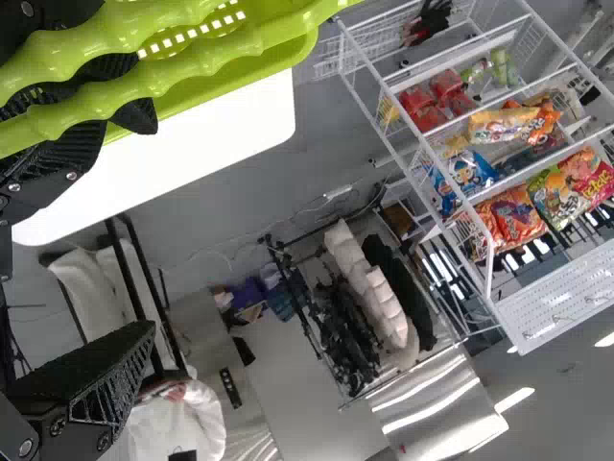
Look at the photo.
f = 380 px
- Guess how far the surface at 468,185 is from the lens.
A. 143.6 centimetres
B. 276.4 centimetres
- A
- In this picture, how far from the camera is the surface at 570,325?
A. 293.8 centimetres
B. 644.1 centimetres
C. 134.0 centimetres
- C
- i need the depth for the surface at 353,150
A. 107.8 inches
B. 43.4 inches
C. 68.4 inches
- A
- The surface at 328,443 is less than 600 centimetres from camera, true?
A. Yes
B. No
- A
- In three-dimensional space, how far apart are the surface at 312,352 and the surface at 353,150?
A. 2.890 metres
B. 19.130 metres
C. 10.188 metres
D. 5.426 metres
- A
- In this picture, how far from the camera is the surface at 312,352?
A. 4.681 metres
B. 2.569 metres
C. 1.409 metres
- A
